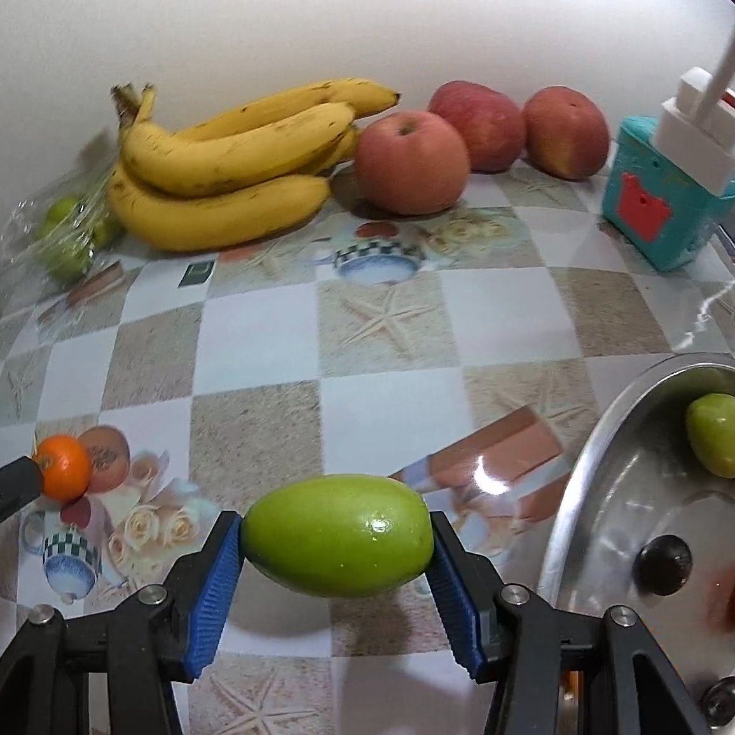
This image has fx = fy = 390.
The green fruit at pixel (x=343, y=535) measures 3.3 centimeters across.
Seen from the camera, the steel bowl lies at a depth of 13.6 centimeters.
